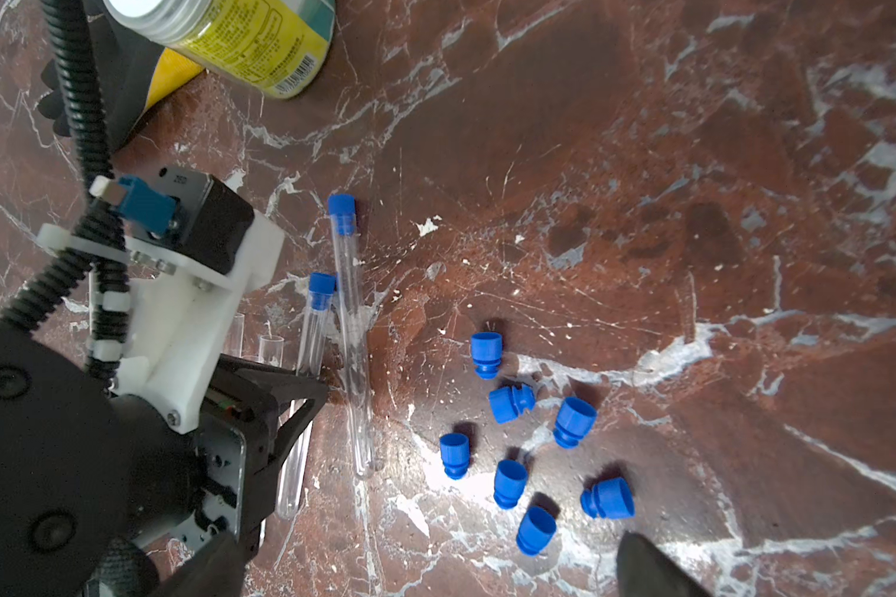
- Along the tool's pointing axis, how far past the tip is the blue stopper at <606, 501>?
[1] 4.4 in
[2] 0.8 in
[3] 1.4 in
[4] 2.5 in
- 4
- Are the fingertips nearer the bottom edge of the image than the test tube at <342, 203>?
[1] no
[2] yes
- 2
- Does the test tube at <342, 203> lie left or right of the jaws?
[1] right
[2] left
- 2
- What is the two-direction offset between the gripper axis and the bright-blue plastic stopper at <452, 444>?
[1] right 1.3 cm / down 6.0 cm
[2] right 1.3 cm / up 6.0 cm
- 1
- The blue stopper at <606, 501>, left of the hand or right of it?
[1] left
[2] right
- 2
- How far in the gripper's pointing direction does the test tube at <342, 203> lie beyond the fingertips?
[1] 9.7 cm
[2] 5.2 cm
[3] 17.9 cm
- 3
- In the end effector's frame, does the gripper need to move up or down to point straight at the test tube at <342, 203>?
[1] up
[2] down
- 1
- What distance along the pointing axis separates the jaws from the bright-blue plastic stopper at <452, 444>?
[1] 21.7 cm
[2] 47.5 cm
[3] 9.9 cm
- 3
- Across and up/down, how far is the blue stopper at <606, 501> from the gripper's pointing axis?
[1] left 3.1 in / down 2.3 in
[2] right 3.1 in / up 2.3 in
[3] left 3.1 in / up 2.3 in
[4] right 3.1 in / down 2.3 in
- 4
